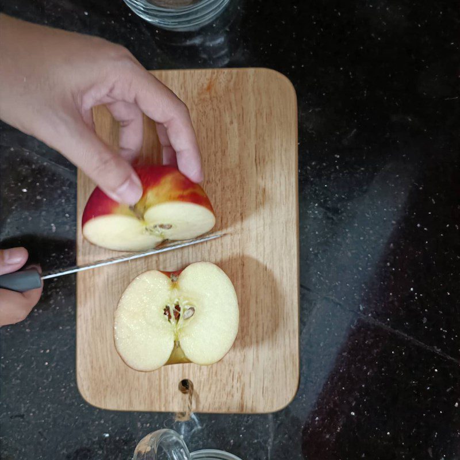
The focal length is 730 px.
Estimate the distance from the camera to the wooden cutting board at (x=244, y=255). 46.1 cm
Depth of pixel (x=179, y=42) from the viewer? 50.1 cm
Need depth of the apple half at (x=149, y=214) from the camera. 43.0 cm
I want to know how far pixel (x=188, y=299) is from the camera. 44.9 cm
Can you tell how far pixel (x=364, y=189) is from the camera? 49.4 cm
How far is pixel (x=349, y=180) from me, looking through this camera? 49.4 cm
